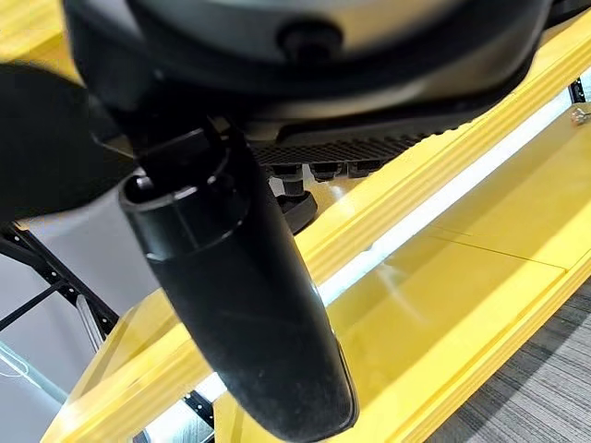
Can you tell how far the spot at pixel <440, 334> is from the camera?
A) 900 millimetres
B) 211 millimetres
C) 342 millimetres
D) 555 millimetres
D
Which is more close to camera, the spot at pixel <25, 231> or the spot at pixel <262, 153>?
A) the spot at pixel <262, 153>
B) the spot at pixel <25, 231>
A
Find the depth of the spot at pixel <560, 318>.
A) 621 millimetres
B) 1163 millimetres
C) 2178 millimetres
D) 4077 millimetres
A
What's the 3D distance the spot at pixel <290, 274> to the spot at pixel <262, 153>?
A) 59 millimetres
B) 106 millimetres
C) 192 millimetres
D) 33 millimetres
D
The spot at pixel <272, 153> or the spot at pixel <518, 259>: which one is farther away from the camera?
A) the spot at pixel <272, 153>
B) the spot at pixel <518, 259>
B
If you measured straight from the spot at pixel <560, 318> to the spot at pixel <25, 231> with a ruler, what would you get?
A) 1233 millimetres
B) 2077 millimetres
A
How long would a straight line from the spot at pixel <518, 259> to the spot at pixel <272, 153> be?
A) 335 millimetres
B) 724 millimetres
B
